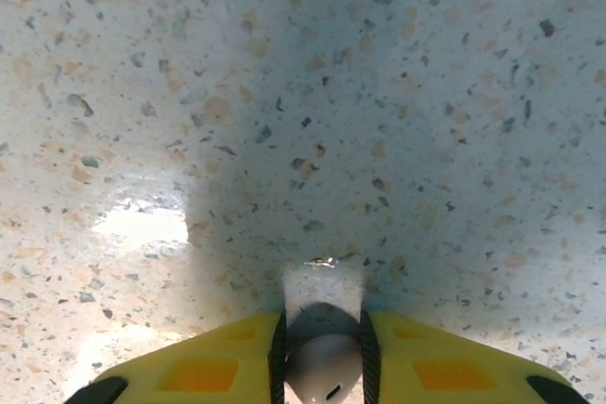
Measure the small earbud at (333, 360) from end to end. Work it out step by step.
True size ≈ 1.8 cm
Opposite edges: (297, 397), (355, 339)
Size in the image = √((355 - 297)² + (397 - 339)²) = 82 px
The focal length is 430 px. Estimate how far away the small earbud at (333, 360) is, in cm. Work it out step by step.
Distance from the camera = focal length · true size / size in the image = 430 · 1.8 / 82 = 9.4 cm
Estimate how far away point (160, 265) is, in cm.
8.6
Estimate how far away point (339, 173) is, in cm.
7.8
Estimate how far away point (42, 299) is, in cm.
8.9
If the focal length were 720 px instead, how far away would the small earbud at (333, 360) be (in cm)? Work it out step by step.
Distance from the camera = focal length · true size / size in the image = 720 · 1.8 / 82 = 15.8 cm
